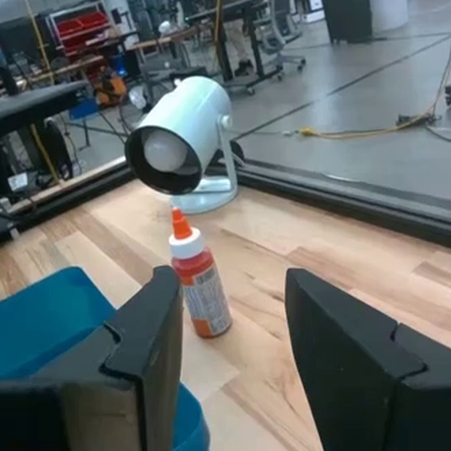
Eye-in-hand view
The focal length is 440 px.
Where, right or left, would the teal bin at (4, 342) be in a left-right mirrored copy of the picture? right
In a right-to-left scan of the image, is the teal bin at (4, 342) met before or after the midpoint? after
